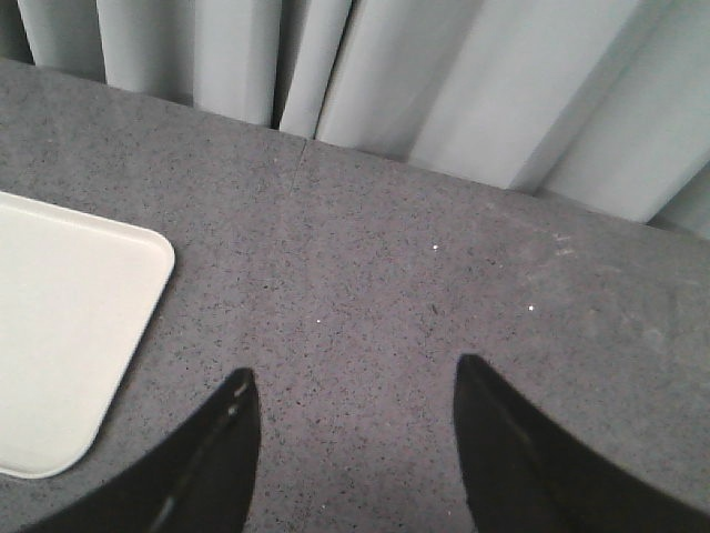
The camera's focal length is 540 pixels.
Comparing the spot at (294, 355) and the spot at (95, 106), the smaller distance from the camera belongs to the spot at (294, 355).
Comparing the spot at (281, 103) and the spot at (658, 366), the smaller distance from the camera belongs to the spot at (658, 366).
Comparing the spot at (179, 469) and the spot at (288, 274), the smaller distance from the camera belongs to the spot at (179, 469).
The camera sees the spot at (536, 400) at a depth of 49.0 cm.
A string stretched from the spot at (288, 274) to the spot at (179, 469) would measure 44.1 cm.
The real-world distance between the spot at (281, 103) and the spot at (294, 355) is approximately 30.1 cm.
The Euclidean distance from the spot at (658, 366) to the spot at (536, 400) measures 14.4 cm.
